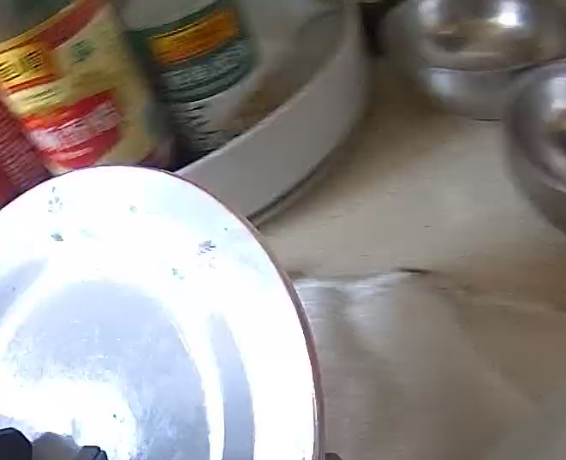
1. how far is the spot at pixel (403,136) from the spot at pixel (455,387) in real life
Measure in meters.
Approx. 0.18 m
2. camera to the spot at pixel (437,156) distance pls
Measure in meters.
Approx. 0.36 m
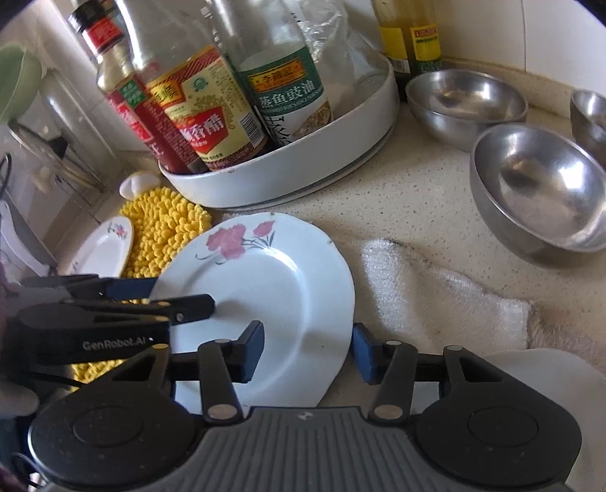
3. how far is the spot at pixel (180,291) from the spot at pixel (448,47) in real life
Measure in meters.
Approx. 0.42 m
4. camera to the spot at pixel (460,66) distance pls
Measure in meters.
Approx. 0.25 m
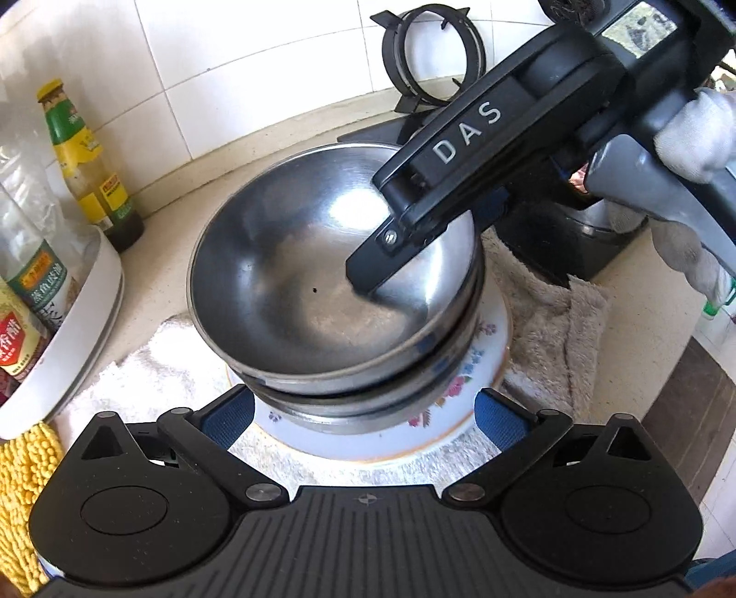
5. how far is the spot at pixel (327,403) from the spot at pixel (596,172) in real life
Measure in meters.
Approx. 0.13 m
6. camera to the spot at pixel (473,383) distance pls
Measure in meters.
Approx. 0.17 m
